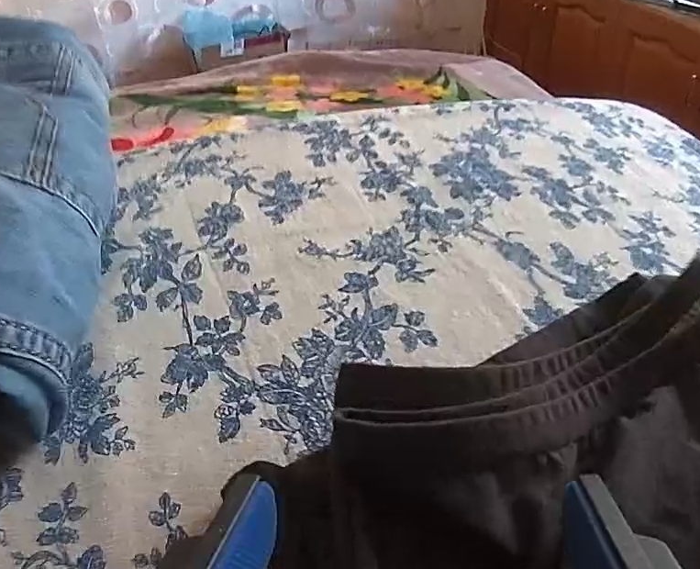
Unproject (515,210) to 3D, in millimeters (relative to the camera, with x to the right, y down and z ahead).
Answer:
(86, -40, 291)

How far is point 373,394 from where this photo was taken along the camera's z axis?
0.523ft

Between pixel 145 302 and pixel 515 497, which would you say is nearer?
pixel 515 497

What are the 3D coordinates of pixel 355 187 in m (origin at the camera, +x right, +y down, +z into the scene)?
(0.002, -0.054, 0.313)

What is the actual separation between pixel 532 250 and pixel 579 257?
24 millimetres

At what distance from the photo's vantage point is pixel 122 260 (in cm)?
26.5

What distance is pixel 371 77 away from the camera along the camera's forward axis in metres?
1.268

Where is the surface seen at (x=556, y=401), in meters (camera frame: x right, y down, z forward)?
(0.059, 0.033, 0.154)

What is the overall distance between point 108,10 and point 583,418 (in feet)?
6.594

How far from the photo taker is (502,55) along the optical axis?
2064mm

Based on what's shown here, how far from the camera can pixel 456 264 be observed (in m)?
0.255

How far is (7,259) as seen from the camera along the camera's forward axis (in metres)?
0.159

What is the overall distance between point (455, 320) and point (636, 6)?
1.673m

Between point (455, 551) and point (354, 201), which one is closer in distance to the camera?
point (455, 551)

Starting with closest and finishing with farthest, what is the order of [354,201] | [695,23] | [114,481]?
[114,481], [354,201], [695,23]

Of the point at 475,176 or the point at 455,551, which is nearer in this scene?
the point at 455,551

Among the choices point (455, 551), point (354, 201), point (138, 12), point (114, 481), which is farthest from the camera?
point (138, 12)

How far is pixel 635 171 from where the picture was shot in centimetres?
34.7

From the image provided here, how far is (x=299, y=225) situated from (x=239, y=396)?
0.111 m

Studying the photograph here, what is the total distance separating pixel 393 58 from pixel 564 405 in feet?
4.351

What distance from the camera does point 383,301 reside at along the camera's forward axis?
239 millimetres

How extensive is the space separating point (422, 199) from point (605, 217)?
4.02 inches

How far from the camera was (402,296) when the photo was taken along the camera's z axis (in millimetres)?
241
